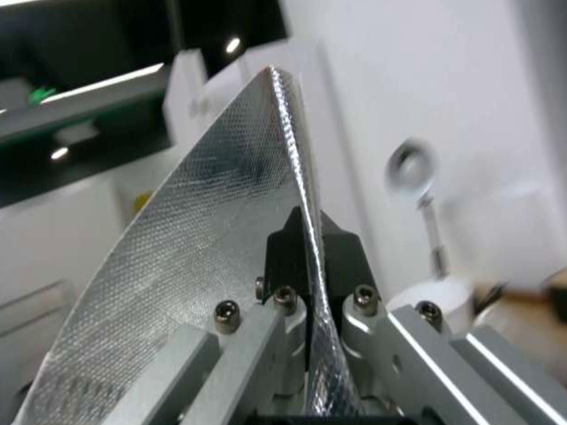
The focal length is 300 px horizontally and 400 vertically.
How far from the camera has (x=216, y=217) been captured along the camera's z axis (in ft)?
0.563

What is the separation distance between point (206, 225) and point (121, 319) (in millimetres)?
58

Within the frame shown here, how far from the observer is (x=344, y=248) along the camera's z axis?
0.118 m

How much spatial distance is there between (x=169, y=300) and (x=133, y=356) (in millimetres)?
27

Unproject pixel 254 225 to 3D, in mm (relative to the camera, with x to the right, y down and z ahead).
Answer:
(-17, 6, 175)

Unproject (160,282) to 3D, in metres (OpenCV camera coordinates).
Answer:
(-0.068, 0.029, 0.163)

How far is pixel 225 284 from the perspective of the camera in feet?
0.565

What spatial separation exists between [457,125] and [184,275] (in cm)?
92.1

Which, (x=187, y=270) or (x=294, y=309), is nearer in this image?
(x=294, y=309)

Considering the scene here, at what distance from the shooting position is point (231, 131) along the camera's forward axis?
0.157 meters

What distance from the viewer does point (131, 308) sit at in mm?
158

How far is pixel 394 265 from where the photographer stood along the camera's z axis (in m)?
1.108

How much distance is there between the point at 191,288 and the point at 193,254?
0.57 inches

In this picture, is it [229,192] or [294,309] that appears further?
[229,192]

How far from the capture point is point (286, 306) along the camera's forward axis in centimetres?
9.5

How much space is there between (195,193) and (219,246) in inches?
1.08

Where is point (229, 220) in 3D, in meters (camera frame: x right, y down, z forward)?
(-0.032, 0.003, 0.174)

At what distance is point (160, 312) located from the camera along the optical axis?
163mm

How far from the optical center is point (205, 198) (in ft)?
0.547
